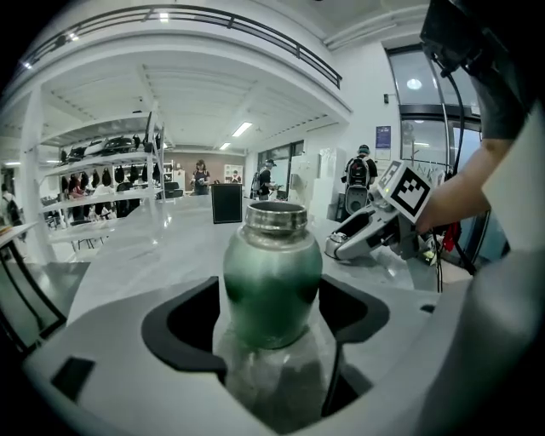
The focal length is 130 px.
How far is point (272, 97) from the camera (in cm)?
210.1
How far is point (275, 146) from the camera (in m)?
4.898
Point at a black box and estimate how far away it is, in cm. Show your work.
Location: (226, 194)
Opposite edges: (212, 204), (241, 202)
Size in the image = sqrt((241 - 212)^2 + (204 - 202)^2) = 29 px
Real size: about 8.5 cm
Distance = focal length * real size / size in the image = 130 * 8.5 / 29 = 38.1 cm
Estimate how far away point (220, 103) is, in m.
2.231
